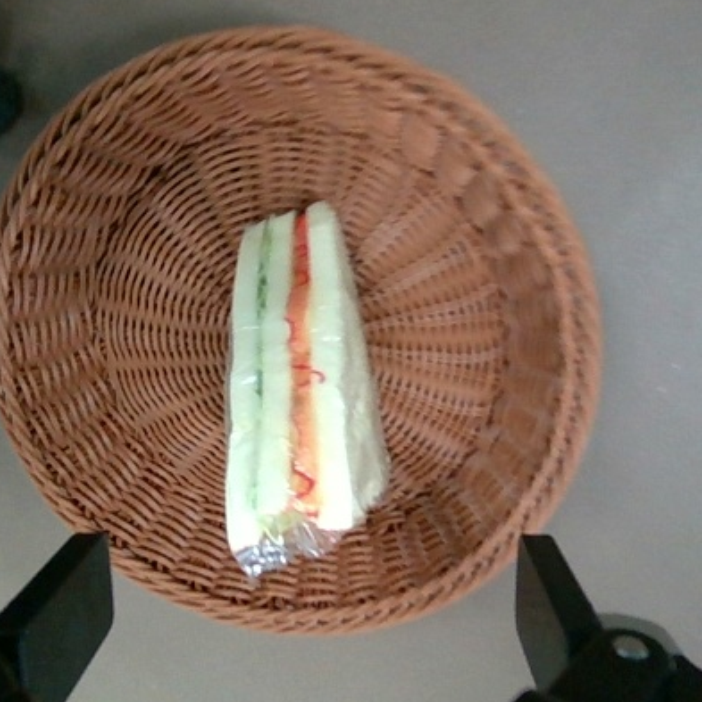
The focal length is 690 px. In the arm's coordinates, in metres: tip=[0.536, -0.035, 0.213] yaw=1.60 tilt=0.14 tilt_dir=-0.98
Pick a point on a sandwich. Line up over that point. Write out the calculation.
Sandwich: at (300, 393)
Going straight down, the gripper lands at: (390, 338)
Offset right in the picture: about -0.030 m
Offset up in the picture: about -0.004 m
Picture right, in the arm's axes = (cos(yaw), sin(yaw)) = (cos(1.60), sin(1.60)) = (-0.029, 1.000)
Picture up, in the arm's axes = (-sin(yaw), cos(yaw)) = (-1.000, -0.029)
Move = offset right * picture right + offset up * picture up = -0.030 * (-0.029, 1.000) + (-0.004) * (-1.000, -0.029) = (0.005, -0.030) m
Target = tip + move = (0.536, -0.035) + (0.005, -0.030) = (0.541, -0.065) m
Distance to move = sqrt(0.005^2 + (-0.030)^2) = 0.030 m
Lined up to begin with (within 0.02 m)? 0.030 >= 0.02, so no
